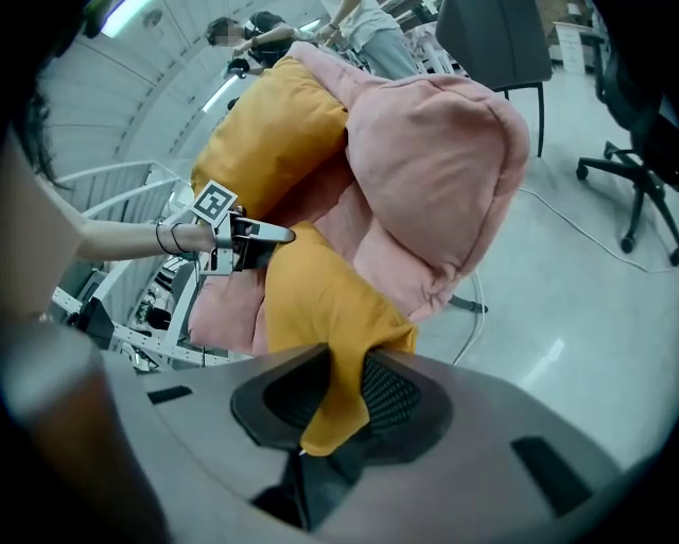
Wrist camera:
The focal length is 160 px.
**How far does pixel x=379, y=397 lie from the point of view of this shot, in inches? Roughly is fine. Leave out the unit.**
3

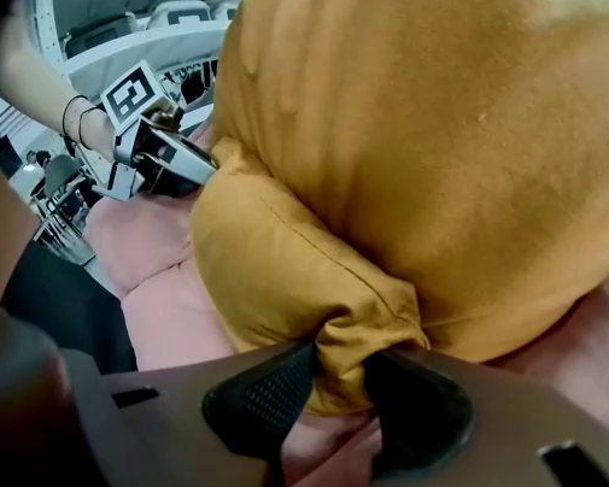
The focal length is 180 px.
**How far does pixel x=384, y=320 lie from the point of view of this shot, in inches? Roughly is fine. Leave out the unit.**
3

